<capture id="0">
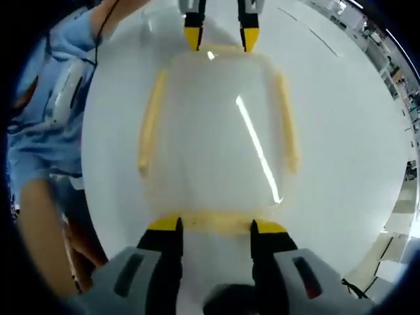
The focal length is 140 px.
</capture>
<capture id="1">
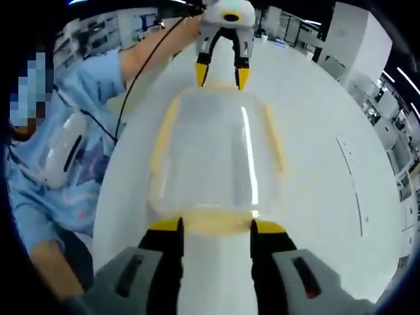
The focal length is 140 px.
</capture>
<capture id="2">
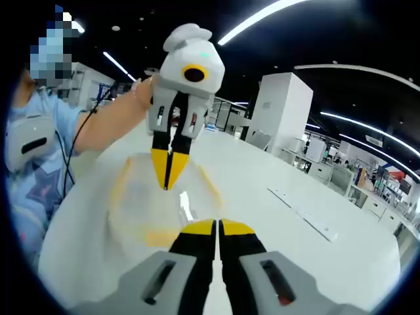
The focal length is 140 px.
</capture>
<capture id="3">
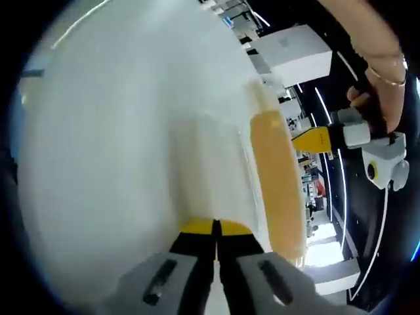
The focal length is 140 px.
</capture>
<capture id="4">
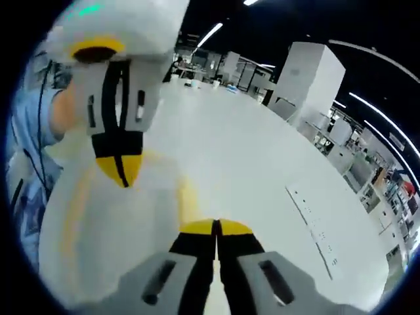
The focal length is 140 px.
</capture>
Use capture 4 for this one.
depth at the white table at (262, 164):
389 millimetres
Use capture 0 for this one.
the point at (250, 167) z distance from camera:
134 millimetres
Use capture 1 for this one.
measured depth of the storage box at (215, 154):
221 millimetres
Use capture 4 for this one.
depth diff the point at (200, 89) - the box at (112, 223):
870 millimetres
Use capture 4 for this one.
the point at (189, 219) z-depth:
198 millimetres
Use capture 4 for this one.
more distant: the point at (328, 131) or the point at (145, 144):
the point at (328, 131)
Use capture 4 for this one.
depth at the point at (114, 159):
100 millimetres
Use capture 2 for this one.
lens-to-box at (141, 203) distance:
221 millimetres
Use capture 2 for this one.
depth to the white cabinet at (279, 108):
2777 millimetres
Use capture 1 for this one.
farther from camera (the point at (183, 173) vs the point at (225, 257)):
the point at (183, 173)
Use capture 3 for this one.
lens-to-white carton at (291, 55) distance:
1948 millimetres
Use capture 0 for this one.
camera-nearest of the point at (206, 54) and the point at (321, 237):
the point at (321, 237)
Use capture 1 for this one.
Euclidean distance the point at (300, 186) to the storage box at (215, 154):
164 millimetres
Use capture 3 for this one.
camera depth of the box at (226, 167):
164 millimetres
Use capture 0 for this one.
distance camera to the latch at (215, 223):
125 millimetres
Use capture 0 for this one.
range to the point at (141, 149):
137 millimetres
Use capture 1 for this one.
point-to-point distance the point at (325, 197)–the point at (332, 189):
33 millimetres
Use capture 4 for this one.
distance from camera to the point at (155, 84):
81 millimetres
